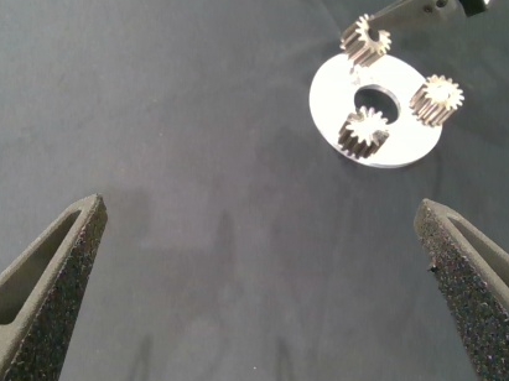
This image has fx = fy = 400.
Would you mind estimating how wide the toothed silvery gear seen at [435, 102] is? about 2.2 cm
